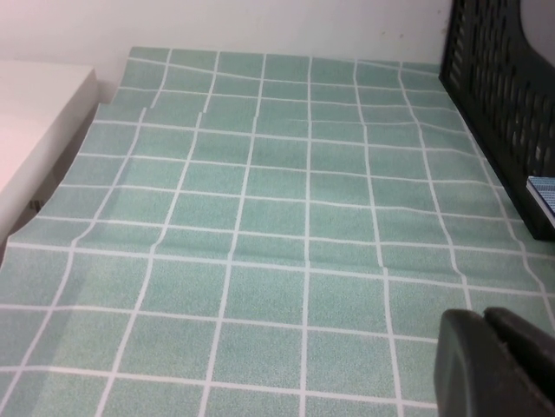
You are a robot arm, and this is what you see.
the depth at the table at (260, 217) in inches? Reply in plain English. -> About 14.7 inches.
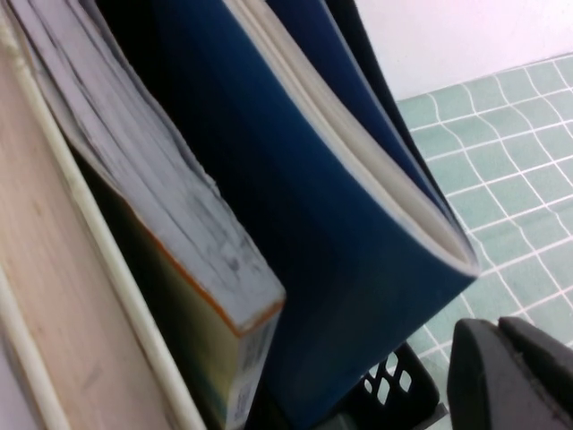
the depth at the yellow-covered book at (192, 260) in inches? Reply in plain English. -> About 4.6 inches.
